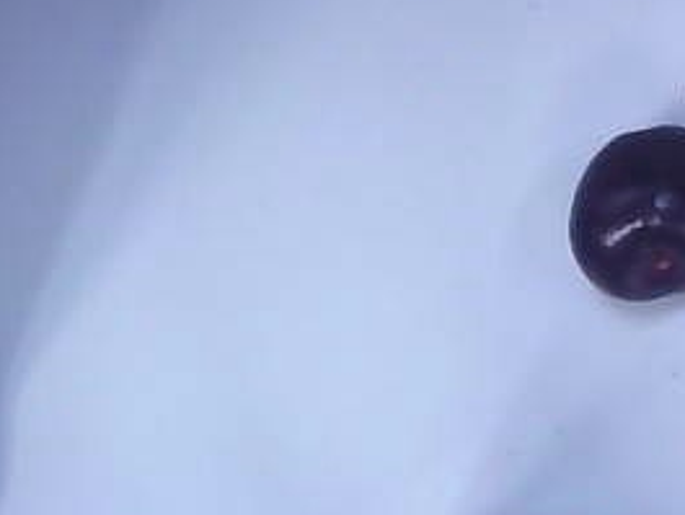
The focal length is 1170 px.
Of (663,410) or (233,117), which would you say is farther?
(233,117)

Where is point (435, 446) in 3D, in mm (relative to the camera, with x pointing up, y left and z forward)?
(-36, -18, 221)

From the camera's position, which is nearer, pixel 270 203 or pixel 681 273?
pixel 681 273

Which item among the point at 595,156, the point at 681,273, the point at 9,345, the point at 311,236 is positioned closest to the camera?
the point at 681,273

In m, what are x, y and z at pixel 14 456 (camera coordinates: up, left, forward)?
(-0.046, 0.076, 0.268)

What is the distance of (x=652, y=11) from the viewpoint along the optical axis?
0.698 feet

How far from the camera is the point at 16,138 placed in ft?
0.913

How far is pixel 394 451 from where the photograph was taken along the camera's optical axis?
0.225 meters

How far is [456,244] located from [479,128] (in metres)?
0.022

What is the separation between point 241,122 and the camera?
250 mm

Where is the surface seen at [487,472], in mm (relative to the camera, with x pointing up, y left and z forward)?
(-40, -27, 216)

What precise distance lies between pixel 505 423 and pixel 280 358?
1.96 inches

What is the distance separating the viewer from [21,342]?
27.1 cm

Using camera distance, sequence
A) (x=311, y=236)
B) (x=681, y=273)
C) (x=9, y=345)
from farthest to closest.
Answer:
(x=9, y=345) → (x=311, y=236) → (x=681, y=273)

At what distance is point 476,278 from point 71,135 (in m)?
0.105

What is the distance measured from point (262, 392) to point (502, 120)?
2.87 inches

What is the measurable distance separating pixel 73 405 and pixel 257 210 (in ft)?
0.205

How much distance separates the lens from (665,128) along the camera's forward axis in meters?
0.196

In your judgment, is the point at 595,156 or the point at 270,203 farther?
the point at 270,203

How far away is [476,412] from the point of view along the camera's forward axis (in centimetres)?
21.8

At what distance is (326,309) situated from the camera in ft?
0.772

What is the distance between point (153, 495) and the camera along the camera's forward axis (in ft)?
0.817
